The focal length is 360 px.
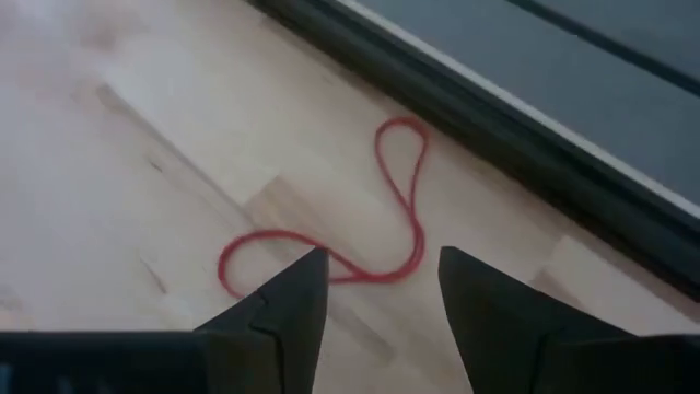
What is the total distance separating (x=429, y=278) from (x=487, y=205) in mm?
45

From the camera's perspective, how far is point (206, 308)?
5.71 inches

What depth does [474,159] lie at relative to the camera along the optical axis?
175 mm

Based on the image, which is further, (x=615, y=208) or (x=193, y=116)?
(x=193, y=116)

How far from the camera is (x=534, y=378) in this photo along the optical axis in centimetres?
6.1

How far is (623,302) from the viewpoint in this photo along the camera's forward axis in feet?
0.482

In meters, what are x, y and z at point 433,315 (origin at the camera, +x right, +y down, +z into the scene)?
(0.033, 0.048, 0.144)

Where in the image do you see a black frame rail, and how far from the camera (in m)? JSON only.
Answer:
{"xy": [514, 120], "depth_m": 0.164}

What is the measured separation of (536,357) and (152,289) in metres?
0.145

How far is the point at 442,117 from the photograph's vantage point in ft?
0.578

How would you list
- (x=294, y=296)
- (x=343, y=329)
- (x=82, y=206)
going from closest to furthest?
(x=294, y=296)
(x=343, y=329)
(x=82, y=206)

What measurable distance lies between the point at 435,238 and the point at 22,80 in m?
0.238

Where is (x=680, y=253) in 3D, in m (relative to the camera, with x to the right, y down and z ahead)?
(0.134, 0.022, 0.144)

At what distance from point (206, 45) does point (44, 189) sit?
0.113 m

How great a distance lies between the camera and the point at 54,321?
14.2cm

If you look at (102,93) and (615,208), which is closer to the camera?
(615,208)

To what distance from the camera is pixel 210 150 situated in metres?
0.177

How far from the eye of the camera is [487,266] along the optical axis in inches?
3.57
